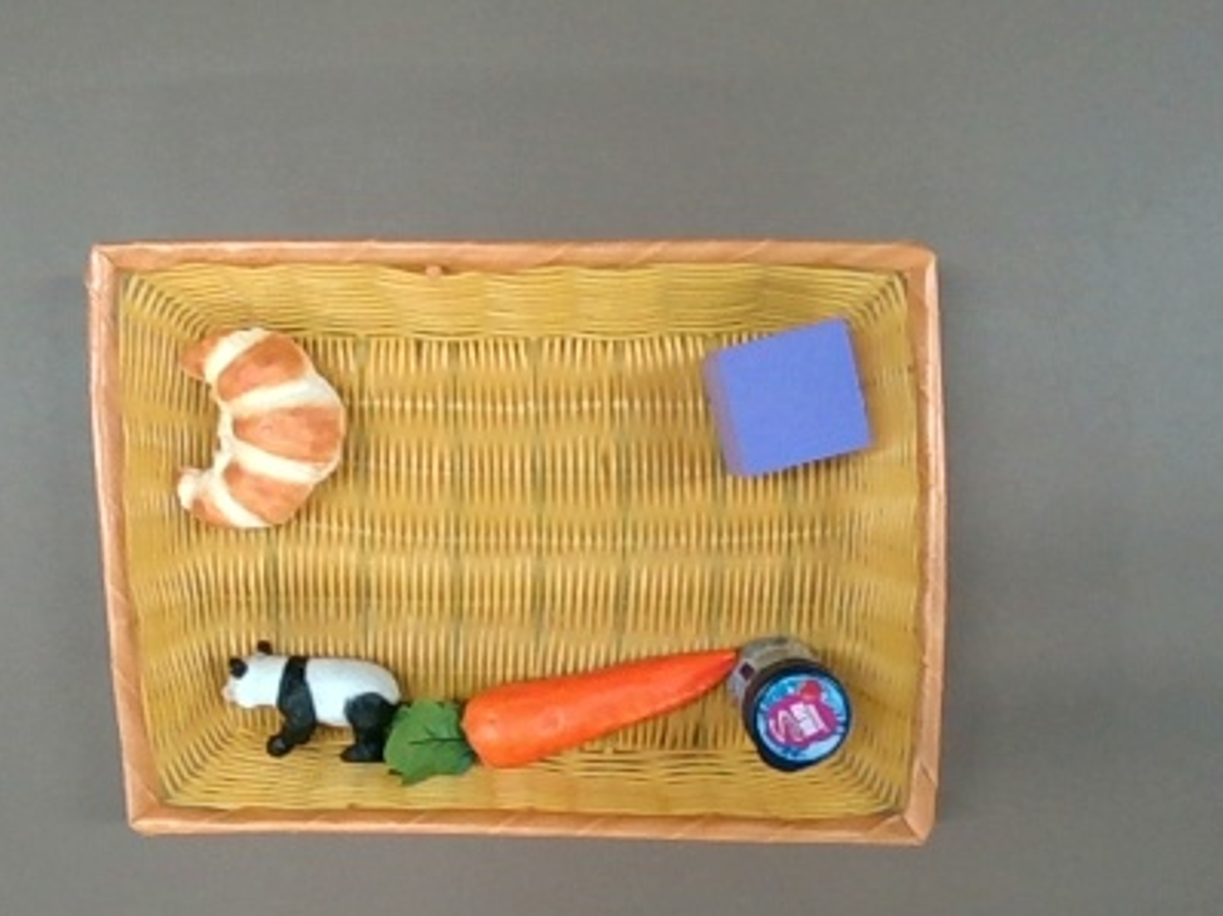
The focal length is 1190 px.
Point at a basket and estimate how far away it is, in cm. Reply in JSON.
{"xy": [534, 513], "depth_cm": 62.0}
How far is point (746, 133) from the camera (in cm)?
59.8
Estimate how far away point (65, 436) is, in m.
0.626
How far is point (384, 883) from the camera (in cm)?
64.9
